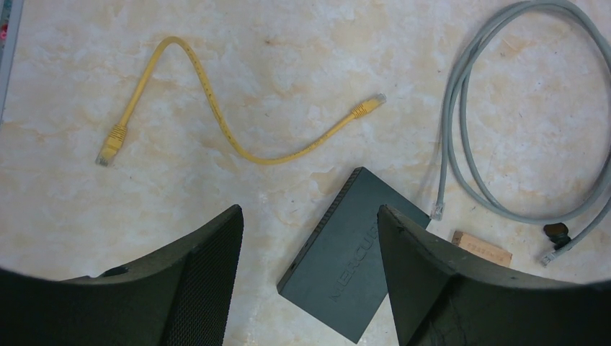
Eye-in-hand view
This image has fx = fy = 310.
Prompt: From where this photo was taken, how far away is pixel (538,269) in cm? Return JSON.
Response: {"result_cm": 40.1}

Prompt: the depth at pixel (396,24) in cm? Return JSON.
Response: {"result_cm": 38.4}

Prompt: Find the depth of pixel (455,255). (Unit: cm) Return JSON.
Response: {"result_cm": 8.8}

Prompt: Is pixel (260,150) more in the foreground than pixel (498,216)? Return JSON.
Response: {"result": true}

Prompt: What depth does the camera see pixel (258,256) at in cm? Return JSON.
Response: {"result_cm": 33.3}

